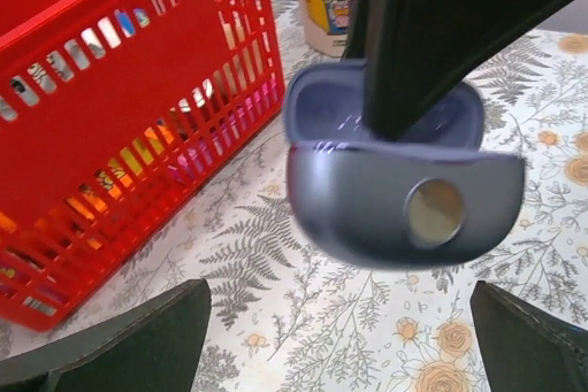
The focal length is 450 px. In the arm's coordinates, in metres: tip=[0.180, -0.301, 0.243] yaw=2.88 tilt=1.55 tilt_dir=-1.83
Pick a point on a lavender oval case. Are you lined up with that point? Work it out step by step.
Lavender oval case: pixel (358, 186)
Going straight down, the gripper lands at: (341, 292)
Gap right in the image: about 0.013 m
Gap up in the image: about -0.009 m, after correcting for the viewing angle (in raw pixels, the point is above the landing spot)
Image right, in the arm's axes = (cos(yaw), sin(yaw)) = (cos(2.88), sin(2.88)) = (-0.966, 0.259)
Image up, in the arm's axes = (-sin(yaw), cos(yaw)) = (-0.259, -0.966)
Move = gap right * image right + gap up * image up = 0.013 * (-0.966, 0.259) + (-0.009) * (-0.259, -0.966) = (-0.010, 0.012) m
Target = tip + move = (0.180, -0.301) + (-0.010, 0.012) = (0.170, -0.289) m
Length of the move = sqrt((-0.010)^2 + 0.012^2) = 0.016 m
Lined up (within 0.02 m)? 0.016 < 0.02, so yes
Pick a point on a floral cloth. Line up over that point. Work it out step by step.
Floral cloth: pixel (348, 364)
Going straight down, the gripper lands at: (341, 292)
Gap right in the image: about -0.031 m
Gap up in the image: about 0.069 m, after correcting for the viewing angle (in raw pixels, the point is below the landing spot)
Image right, in the arm's axes = (cos(yaw), sin(yaw)) = (cos(2.88), sin(2.88)) = (-0.966, 0.259)
Image up, in the arm's axes = (-sin(yaw), cos(yaw)) = (-0.259, -0.966)
Move = gap right * image right + gap up * image up = -0.031 * (-0.966, 0.259) + 0.069 * (-0.259, -0.966) = (0.012, -0.075) m
Target = tip + move = (0.180, -0.301) + (0.012, -0.075) = (0.192, -0.376) m
Length of the move = sqrt(0.012^2 + (-0.075)^2) = 0.076 m
Already lined up (within 0.02 m)? 0.076 >= 0.02, so no
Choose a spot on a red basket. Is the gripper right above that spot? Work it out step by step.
Red basket: pixel (136, 71)
Going straight down, the gripper lands at: (341, 292)
Gap right in the image: about -0.190 m
Gap up in the image: about 0.267 m
Image right, in the arm's axes = (cos(yaw), sin(yaw)) = (cos(2.88), sin(2.88)) = (-0.966, 0.259)
Image up, in the arm's axes = (-sin(yaw), cos(yaw)) = (-0.259, -0.966)
Move = gap right * image right + gap up * image up = -0.190 * (-0.966, 0.259) + 0.267 * (-0.259, -0.966) = (0.114, -0.307) m
Target = tip + move = (0.180, -0.301) + (0.114, -0.307) = (0.294, -0.608) m
Length of the move = sqrt(0.114^2 + (-0.307)^2) = 0.327 m
Lined up (within 0.02 m)? 0.327 >= 0.02, so no
